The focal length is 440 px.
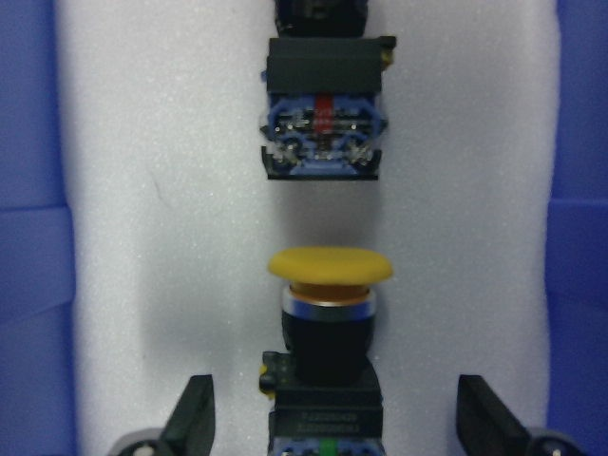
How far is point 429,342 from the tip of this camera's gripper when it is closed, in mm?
36

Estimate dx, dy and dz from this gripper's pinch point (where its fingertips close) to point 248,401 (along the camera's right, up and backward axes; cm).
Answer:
(-3.4, -0.5, 0.0)

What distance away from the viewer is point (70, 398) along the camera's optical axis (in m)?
0.15

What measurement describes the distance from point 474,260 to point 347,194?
52mm

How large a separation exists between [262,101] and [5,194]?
0.08 m

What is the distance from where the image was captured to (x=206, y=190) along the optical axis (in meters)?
0.15

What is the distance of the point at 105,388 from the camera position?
0.16m

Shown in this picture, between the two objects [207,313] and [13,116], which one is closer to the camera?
[13,116]

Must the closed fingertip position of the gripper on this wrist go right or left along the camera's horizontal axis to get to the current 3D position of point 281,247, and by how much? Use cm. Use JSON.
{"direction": "left", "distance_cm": 2.1}

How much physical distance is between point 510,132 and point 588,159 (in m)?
0.03

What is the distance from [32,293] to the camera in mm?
132

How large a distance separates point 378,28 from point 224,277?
0.10 meters

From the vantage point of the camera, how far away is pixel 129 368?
0.16 metres

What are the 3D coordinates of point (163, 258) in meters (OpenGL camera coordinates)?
(-0.050, -0.010, -0.156)

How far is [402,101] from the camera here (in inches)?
6.04

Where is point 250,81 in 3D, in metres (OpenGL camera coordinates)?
(-0.019, 0.051, -0.152)

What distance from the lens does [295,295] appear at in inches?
5.24

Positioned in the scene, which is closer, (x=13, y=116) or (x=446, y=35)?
(x=13, y=116)

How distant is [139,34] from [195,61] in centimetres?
2.1

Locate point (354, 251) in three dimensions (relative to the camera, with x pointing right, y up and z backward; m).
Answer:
(0.017, -0.007, -0.151)

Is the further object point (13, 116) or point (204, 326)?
point (204, 326)

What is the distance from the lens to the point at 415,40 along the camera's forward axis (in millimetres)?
152

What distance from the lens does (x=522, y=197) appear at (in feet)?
0.51

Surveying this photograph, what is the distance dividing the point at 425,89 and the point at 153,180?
0.327ft
